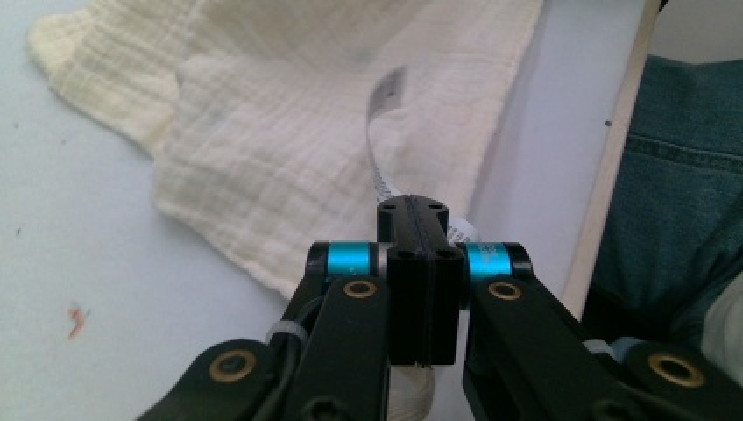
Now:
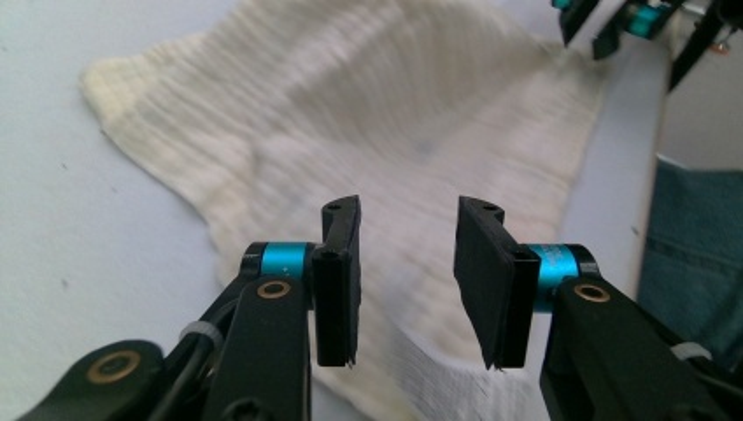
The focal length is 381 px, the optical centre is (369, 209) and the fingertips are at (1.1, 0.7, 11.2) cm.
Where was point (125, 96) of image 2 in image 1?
[68, 50]
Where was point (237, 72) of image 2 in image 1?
[170, 7]
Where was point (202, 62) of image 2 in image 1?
[136, 2]
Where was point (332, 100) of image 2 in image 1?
[253, 14]
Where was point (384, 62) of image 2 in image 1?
out of view
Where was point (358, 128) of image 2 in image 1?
[288, 43]
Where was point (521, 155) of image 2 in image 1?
[465, 46]
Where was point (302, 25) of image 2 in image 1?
out of view
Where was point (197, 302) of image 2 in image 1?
[143, 234]
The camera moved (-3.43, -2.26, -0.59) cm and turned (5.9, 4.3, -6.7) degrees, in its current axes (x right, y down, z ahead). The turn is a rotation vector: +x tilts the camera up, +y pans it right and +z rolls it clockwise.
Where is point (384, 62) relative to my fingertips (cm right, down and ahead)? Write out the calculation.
In image 1: out of view, so can't triangulate
Depth ≈ 22.4 cm
Right of the camera = (x − centre x) × depth ÷ focal length = (384 − 369) × 22.4 ÷ 381 = 0.9 cm
Down from the camera = (y − centre y) × depth ÷ focal length = (62 − 209) × 22.4 ÷ 381 = -8.6 cm
From the fingertips = (right, down, depth) − fingertips = (0.9, -8.6, 22.4) − (1.1, 0.7, 11.2) = (-0.2, -9.3, 11.2) cm
Between the fingers? no
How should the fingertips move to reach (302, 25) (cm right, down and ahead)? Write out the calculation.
In image 1: out of view, so can't triangulate
Depth ≈ 22.0 cm
Right of the camera = (x − centre x) × depth ÷ focal length = (302 − 369) × 22.0 ÷ 381 = -3.9 cm
Down from the camera = (y − centre y) × depth ÷ focal length = (25 − 209) × 22.0 ÷ 381 = -10.6 cm
From the fingertips = (right, down, depth) − fingertips = (-3.9, -10.6, 22.0) − (1.1, 0.7, 11.2) = (-5.0, -11.3, 10.8) cm
Between the fingers? no
